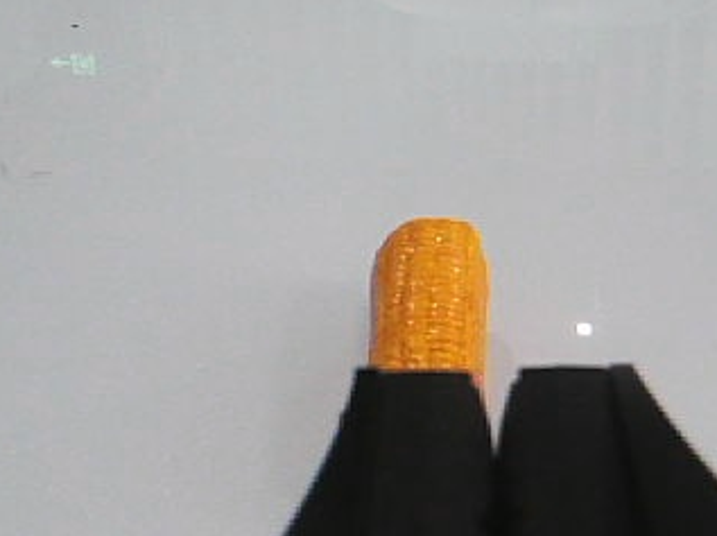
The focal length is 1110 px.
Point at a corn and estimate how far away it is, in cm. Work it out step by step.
Location: (428, 297)
Opposite edges: (371, 298), (488, 302)
Size in pixels = √((488 − 371)² + (302 − 298)²) = 117 px
Real size ≈ 4.1 cm
Depth = focal length × real size / size in pixels = 1110 × 4.1 / 117 = 38.9 cm
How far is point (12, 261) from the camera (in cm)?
48.1
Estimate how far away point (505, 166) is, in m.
0.556
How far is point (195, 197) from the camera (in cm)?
53.0
